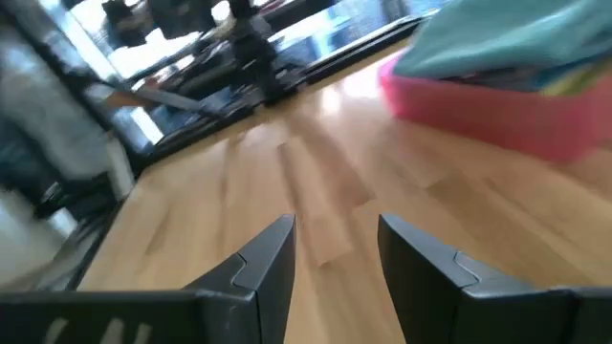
To bring the tool in line with the teal towel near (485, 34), nudge it right.
Aligning the fingers with the teal towel, as seen in the wrist camera, takes a vertical move of 3in up.
The forward distance from the fingertips along the gripper's pointing direction to the teal towel is 11in.
